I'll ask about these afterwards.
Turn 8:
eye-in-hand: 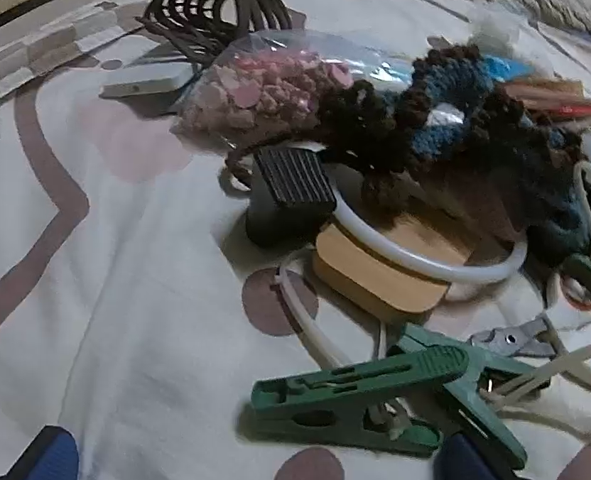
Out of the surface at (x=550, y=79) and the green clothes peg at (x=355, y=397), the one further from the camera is the surface at (x=550, y=79).
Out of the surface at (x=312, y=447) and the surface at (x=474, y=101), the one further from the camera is the surface at (x=474, y=101).
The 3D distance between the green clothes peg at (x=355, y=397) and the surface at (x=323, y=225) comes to 61 millimetres.
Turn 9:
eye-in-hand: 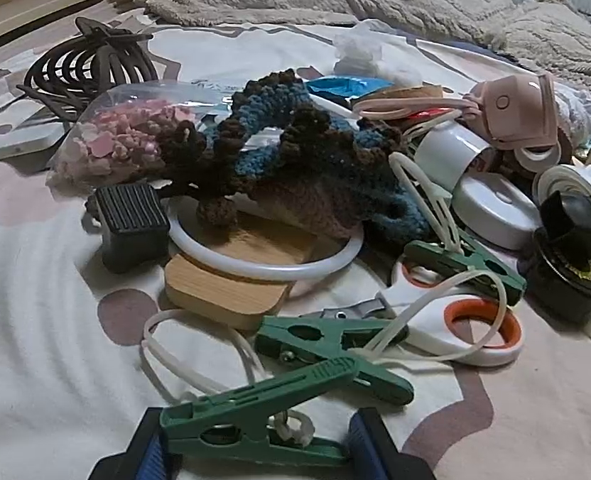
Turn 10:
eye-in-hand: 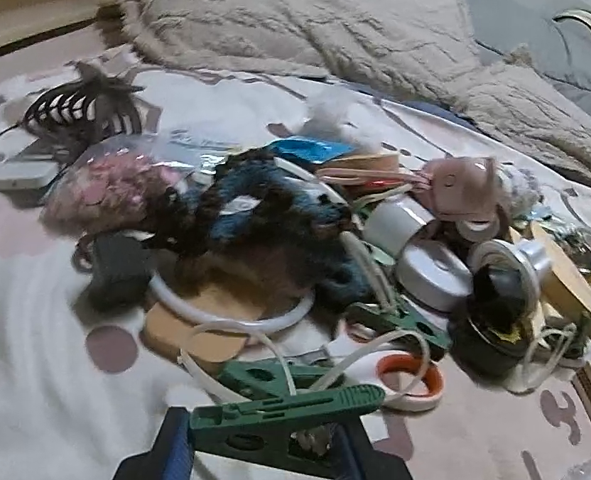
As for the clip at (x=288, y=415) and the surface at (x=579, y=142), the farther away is the surface at (x=579, y=142).
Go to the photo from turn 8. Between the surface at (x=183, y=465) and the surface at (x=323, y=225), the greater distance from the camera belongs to the surface at (x=323, y=225).
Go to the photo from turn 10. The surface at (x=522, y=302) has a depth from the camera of 210 millimetres.
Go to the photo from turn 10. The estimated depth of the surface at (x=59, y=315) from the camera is 162 millimetres.
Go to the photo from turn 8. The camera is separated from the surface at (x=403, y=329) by 120 millimetres.
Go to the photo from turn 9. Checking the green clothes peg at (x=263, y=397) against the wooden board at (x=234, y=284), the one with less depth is the green clothes peg.
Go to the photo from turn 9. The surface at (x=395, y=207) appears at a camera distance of 170 millimetres.
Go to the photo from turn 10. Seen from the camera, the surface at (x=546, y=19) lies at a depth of 829 millimetres.
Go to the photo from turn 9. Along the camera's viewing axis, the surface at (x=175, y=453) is 104 millimetres out.
